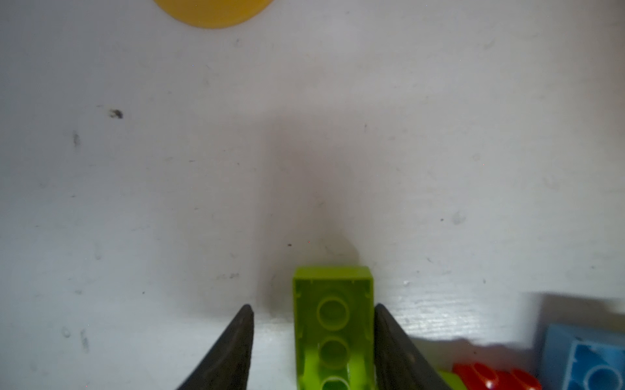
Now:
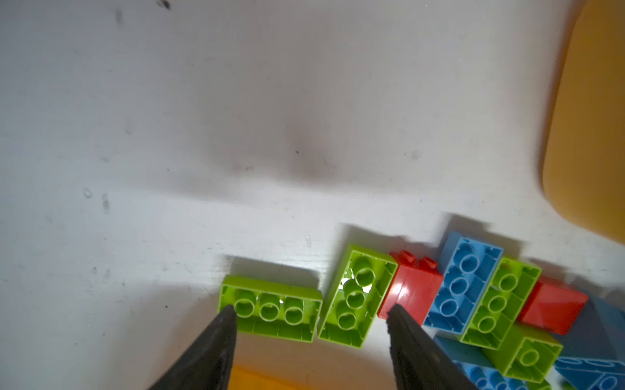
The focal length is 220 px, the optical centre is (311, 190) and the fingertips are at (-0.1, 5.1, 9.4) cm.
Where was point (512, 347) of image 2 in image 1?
out of view
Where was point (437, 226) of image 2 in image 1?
[521, 316]
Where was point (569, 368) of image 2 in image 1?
out of view
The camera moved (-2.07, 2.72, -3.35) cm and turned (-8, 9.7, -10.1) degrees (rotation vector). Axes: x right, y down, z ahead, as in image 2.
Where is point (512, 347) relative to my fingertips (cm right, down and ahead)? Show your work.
Match in image 1: out of view, so can't triangulate
Depth by eye ≈ 15.0 cm
Right of the camera ≈ 13.7 cm
Down from the camera ≈ 10.1 cm
Offset = (right, down, depth) - fingertips = (13.7, 10.1, 15.0) - (-0.1, 5.1, 9.4) = (13.8, 5.0, 5.6) cm
Between the fingers? no
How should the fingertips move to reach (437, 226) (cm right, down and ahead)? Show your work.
Match in image 1: (521, 316)
Lens distortion: small
Without the rotation = (521, 316) rotated by (8, -9.7, 10.1) degrees = (431, 291)
Shift in y = 291 - 226 = 65 px
Pixels from centre = 291 - 190 = 101 px
Depth = (focal length * move down - pixels from centre * move ahead) / shift = (220 * 2.72 - 101 * (-3.35)) / 65 = (598.4 - (-338.35)) / 65 = 936.75 / 65 = 14.4 cm
Right of the camera ≈ 8.2 cm
Down from the camera ≈ 2.2 cm
Offset = (right, down, depth) - fingertips = (8.2, 2.2, 14.4) - (-0.1, 5.1, 9.4) = (8.3, -2.9, 5.0) cm
Between the fingers? no
